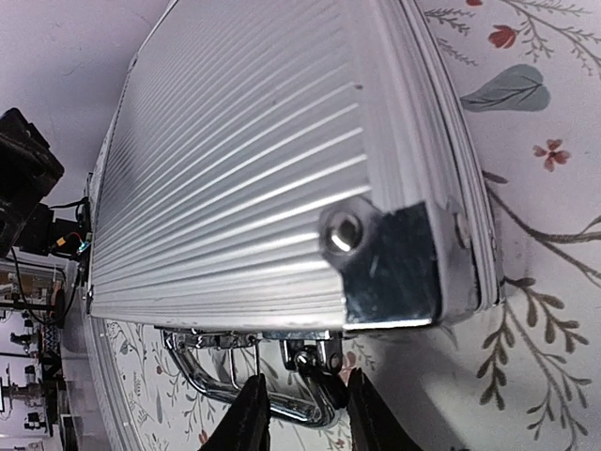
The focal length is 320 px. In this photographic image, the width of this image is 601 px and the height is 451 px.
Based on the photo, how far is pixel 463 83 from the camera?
98mm

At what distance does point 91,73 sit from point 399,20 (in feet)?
2.388

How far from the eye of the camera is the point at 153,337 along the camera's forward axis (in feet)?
0.749

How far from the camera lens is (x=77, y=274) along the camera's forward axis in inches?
20.47

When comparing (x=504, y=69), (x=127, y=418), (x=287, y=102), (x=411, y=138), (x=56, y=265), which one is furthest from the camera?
(x=56, y=265)

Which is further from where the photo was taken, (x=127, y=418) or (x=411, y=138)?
(x=127, y=418)

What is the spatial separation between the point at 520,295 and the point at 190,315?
91 millimetres

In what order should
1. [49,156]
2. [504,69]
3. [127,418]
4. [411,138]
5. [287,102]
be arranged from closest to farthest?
1. [411,138]
2. [287,102]
3. [504,69]
4. [49,156]
5. [127,418]

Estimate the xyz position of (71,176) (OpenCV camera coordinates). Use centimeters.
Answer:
(-54.7, -11.3, 62.0)

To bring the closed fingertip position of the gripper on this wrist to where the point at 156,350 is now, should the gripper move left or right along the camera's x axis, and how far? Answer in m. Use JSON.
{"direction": "left", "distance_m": 0.116}

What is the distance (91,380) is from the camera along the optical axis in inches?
14.75

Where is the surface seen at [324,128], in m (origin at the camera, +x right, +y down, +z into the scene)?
(0.004, -0.017, 0.056)

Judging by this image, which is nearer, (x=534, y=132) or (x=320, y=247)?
(x=320, y=247)

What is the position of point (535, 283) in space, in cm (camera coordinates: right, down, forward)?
(6.6, 1.7, 7.3)

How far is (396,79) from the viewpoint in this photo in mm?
47

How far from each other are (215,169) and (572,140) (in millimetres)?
104

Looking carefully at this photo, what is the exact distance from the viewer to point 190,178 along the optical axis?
8.9 cm

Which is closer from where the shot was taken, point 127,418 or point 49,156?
point 49,156

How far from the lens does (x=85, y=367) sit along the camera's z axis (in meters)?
0.414

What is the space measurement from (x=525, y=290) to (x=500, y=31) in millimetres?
92

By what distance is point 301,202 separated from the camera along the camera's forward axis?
2.23 inches

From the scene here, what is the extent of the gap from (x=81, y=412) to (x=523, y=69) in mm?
764

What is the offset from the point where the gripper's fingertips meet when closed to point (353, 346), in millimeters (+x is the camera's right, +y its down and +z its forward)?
(17, -8, 17)

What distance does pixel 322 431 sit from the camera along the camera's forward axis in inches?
4.34

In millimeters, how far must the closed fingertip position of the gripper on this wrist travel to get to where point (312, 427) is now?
35

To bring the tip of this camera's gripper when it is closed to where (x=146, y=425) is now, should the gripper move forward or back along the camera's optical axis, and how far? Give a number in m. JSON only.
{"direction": "forward", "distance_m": 0.130}

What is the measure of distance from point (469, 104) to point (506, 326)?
73 millimetres
